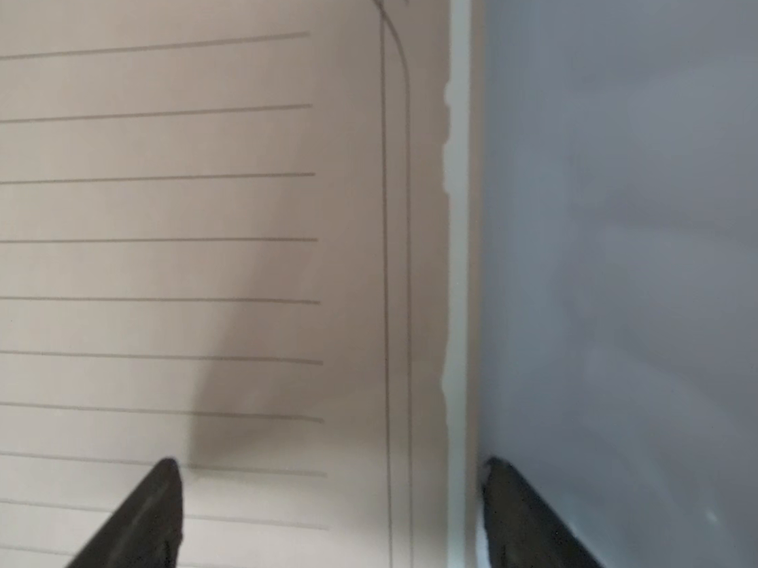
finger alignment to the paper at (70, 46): left: 2.0 inches, up: 3.0 inches
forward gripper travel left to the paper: 1.2 inches
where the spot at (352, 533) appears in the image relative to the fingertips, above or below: below
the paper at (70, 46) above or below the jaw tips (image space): above
